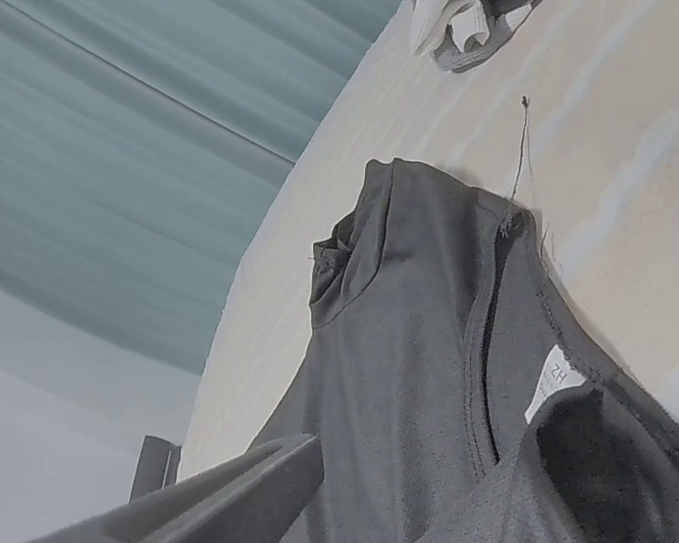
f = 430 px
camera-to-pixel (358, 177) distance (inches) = 20.6
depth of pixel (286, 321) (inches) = 22.2
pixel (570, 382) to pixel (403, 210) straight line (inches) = 7.2
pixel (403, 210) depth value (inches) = 11.3
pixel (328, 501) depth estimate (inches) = 10.7
